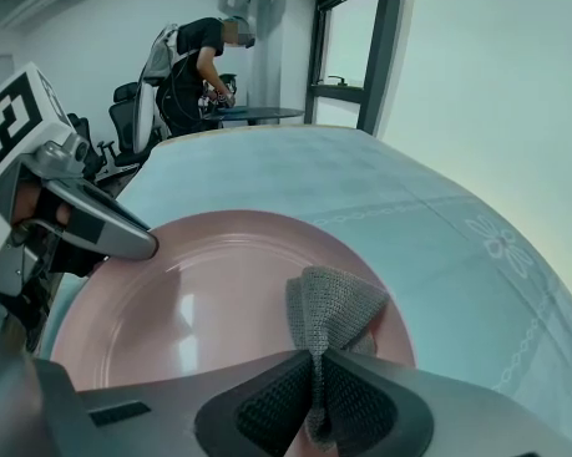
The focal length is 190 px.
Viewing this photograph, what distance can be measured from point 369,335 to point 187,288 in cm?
15.5

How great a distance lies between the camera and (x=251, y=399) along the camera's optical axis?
52mm

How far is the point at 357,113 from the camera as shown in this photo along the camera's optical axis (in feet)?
3.786

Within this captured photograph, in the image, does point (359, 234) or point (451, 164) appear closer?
point (359, 234)

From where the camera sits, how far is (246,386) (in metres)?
0.059

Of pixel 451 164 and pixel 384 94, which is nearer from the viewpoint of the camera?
pixel 451 164

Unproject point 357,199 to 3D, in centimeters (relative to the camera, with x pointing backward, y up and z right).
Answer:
(-27.4, 4.6, 10.6)

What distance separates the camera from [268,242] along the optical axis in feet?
0.593

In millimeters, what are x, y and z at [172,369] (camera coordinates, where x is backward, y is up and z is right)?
(-105, -96, -86)

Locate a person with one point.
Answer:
(197, 60)

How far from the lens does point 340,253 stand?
0.149 metres

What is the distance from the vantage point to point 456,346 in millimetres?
100

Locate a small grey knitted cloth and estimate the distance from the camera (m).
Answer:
(332, 305), 0.104 m

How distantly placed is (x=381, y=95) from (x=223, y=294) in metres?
1.276

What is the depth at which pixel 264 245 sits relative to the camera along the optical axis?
0.591 feet

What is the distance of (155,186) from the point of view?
1.068 feet

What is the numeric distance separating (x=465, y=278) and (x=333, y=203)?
0.198m

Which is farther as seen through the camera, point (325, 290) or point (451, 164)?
point (451, 164)

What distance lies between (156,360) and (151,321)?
33mm
